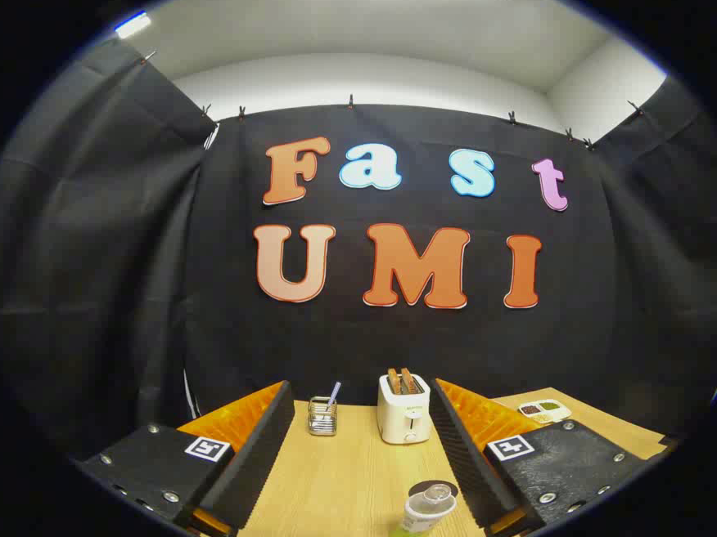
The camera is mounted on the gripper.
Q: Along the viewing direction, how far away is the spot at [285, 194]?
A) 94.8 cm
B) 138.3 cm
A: A) 94.8 cm
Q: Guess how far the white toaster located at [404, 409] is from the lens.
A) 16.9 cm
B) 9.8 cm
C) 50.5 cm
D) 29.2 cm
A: C) 50.5 cm
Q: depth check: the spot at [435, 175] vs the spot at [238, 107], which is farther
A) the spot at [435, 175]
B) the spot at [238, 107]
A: B) the spot at [238, 107]
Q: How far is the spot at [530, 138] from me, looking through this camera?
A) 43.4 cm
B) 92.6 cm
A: B) 92.6 cm
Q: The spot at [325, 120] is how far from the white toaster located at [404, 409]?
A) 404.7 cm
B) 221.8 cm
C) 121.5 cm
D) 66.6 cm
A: C) 121.5 cm
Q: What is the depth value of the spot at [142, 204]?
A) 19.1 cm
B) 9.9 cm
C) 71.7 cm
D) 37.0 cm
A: C) 71.7 cm
